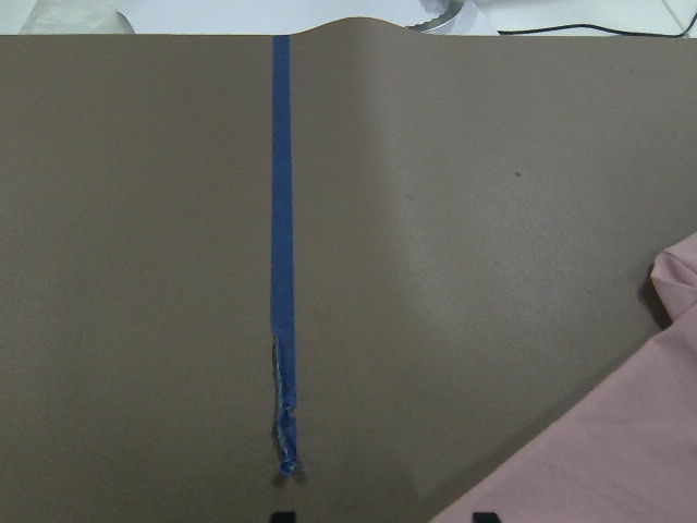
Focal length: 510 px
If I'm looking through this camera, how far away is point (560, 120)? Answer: 0.284 meters
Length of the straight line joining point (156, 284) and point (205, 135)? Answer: 0.090 meters
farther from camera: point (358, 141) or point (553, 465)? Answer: Point (358, 141)
